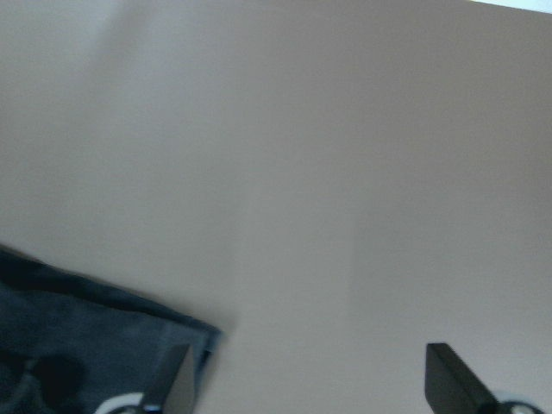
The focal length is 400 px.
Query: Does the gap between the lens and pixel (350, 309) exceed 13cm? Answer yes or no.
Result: yes
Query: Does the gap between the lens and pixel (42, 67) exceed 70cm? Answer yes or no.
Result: no
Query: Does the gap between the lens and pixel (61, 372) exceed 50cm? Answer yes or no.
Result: no
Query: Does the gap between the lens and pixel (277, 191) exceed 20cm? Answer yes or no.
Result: yes
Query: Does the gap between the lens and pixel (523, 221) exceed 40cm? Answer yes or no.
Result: no
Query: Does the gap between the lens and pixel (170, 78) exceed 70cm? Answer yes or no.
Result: no
